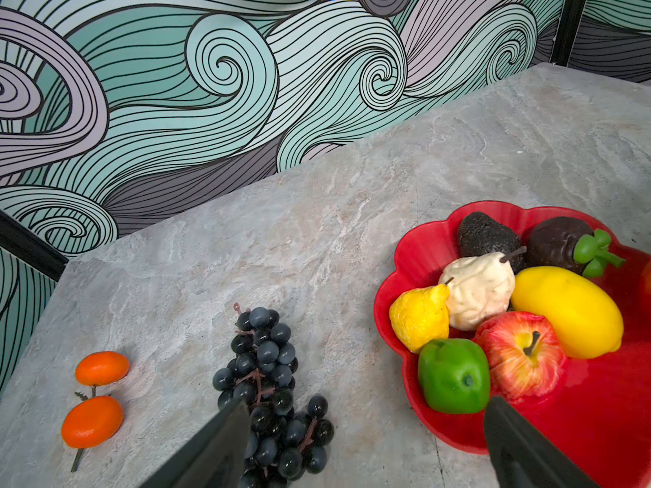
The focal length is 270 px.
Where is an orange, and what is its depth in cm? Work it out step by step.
Location: (93, 421)
Endpoints: (80, 403), (103, 441)
Apparent size = sqrt((103 - 80)**2 + (441 - 403)**2) = 44 px
Physical size ~ 4.3 cm
Distance = focal length * physical size / apparent size = 270 * 4.3 / 44 = 26.4 cm
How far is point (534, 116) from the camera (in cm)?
52.3
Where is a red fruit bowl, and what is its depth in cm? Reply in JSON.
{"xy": [646, 399], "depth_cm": 19.7}
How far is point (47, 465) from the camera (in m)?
0.28
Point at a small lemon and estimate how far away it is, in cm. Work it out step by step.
Location: (418, 309)
Endpoints: (392, 325), (448, 315)
Apparent size = sqrt((448 - 392)**2 + (325 - 315)**2) = 57 px
Physical size ~ 4.9 cm
Distance = focal length * physical size / apparent size = 270 * 4.9 / 57 = 23.2 cm
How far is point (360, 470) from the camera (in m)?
0.23
